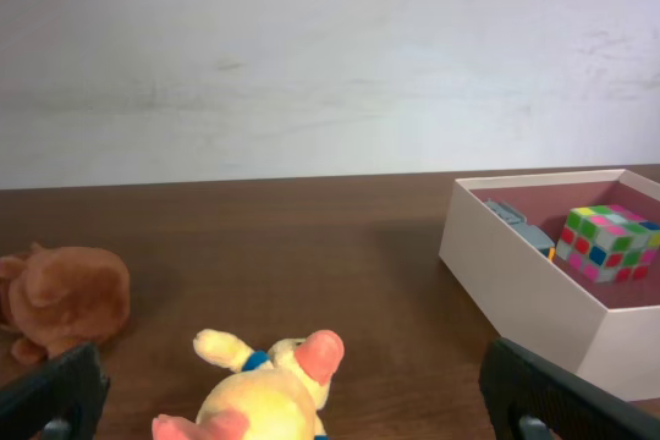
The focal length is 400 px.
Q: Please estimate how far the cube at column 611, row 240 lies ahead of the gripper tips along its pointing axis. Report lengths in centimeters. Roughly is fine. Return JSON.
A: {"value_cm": 25}
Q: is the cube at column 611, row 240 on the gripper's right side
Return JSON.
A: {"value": true}
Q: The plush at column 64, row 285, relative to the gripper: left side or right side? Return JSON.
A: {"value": "left"}
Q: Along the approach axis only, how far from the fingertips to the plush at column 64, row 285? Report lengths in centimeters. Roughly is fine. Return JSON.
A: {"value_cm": 17}
